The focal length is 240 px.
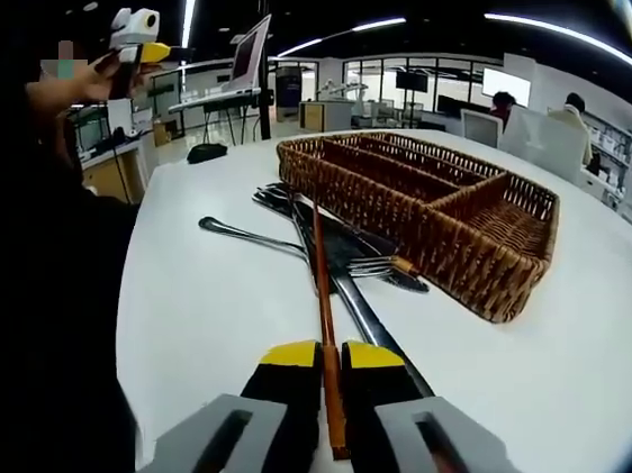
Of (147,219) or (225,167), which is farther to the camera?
(225,167)

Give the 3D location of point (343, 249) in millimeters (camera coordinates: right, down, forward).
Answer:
(22, 11, 190)

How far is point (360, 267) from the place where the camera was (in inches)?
6.76

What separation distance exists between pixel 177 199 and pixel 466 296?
36.6 cm

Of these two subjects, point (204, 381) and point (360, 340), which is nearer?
point (204, 381)

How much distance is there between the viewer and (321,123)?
483.9cm

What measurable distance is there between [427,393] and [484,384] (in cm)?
3.4

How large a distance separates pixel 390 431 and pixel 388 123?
6013 millimetres

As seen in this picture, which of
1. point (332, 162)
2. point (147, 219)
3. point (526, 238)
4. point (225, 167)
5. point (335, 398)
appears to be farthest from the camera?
point (225, 167)

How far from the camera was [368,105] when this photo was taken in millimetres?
5028

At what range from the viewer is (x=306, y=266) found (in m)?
0.182

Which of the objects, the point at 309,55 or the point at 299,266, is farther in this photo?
the point at 309,55

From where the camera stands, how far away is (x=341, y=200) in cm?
23.5

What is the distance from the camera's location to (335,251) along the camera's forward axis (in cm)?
18.8

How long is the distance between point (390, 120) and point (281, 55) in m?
3.651

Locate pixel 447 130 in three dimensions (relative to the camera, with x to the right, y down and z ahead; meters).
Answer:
(2.446, -2.005, 3.661)

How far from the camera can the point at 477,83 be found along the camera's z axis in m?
3.437

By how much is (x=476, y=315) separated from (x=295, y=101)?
22.294 ft

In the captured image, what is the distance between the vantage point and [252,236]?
0.211m

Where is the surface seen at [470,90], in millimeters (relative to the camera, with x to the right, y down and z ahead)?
(3320, -3210, 3614)

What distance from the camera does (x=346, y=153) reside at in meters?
0.328

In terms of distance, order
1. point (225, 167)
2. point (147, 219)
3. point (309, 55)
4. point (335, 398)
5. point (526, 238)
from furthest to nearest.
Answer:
point (309, 55), point (225, 167), point (147, 219), point (526, 238), point (335, 398)

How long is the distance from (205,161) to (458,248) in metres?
0.523
